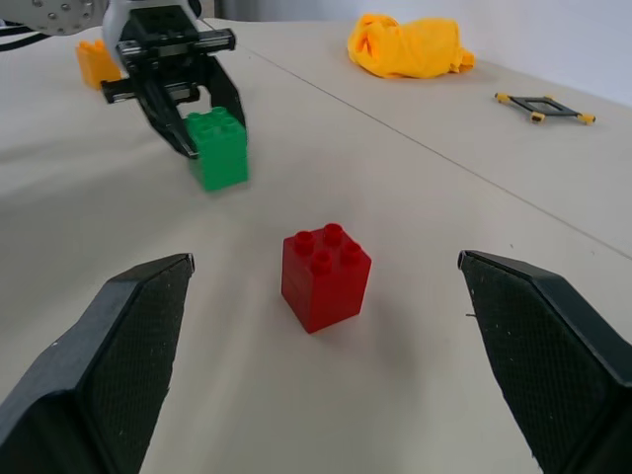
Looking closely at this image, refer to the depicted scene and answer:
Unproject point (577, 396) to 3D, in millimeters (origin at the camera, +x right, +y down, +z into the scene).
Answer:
(43, 26, 62)

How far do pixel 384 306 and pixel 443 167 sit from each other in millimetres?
184

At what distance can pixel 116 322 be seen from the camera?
2.54 inches

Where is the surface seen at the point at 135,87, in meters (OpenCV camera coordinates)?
(-0.114, -0.097, 0.255)

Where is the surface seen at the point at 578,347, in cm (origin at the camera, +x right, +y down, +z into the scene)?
(4.3, 1.8, 6.2)

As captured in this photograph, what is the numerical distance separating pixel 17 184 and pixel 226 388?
218 millimetres

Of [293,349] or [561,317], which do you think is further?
[293,349]

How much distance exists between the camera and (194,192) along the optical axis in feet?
0.91

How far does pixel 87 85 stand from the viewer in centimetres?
42.2

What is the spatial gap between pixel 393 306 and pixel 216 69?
0.707 feet

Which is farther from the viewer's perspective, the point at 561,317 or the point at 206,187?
the point at 206,187

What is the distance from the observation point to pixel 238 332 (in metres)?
0.19

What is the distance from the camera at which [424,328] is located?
0.644ft

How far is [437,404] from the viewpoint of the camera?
0.533ft

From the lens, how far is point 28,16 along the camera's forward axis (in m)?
0.28

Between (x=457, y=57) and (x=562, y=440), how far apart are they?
634 mm

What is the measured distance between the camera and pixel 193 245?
9.10 inches

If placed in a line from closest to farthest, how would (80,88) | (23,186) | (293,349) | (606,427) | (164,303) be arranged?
(606,427) < (164,303) < (293,349) < (23,186) < (80,88)

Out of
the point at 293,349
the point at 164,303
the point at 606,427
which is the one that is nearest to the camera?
the point at 606,427

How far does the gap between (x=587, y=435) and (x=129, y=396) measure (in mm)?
74

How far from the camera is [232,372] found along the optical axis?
0.17 m

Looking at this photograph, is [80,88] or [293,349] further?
[80,88]

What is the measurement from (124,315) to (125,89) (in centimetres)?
25.1
